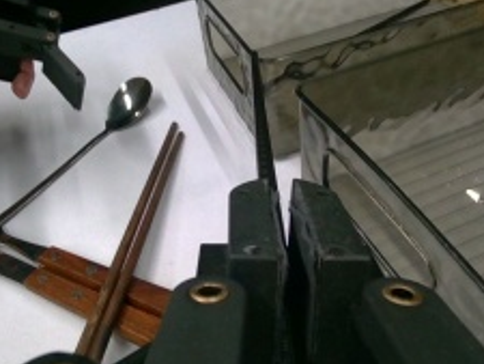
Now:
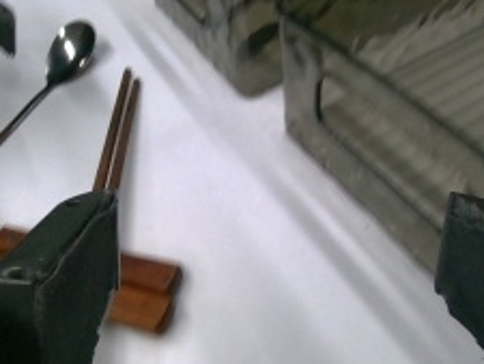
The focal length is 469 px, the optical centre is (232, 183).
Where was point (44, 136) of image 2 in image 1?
[95, 174]
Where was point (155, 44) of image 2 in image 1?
[202, 102]
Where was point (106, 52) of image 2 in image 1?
[159, 105]
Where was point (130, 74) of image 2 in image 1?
[175, 128]
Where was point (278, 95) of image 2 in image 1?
[297, 161]
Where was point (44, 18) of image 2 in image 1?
[111, 71]
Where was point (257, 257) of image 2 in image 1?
hidden
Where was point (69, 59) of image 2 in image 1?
[127, 109]
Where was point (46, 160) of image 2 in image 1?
[94, 194]
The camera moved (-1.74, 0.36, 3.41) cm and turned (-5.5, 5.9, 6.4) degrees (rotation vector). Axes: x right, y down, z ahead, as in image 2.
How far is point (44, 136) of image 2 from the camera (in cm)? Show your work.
Match in image 1: (95, 174)
Lens distortion: small
Without the rotation = (95, 174) rotated by (5.5, -5.9, -6.4) degrees = (37, 146)
Parallax in y = 146 - 136 = 10 px
Pixels from centre = 146 - 183 = -37 px
Depth = (focal length * move down - pixels from centre * move ahead) / parallax = (469 * 0.36 - (-37) * 3.41) / 10 = (168.84 - (-126.17)) / 10 = 295.01 / 10 = 29.5 cm
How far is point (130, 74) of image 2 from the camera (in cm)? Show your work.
Match in image 1: (175, 128)
Lens distortion: small
Without the rotation = (175, 128) rotated by (5.5, -5.9, -6.4) degrees = (115, 90)
Parallax in y = 90 - 74 = 16 px
Pixels from centre = 90 - 183 = -93 px
Depth = (focal length * move down - pixels from centre * move ahead) / parallax = (469 * 0.36 - (-93) * 3.41) / 16 = (168.84 - (-317.13)) / 16 = 485.97 / 16 = 30.4 cm
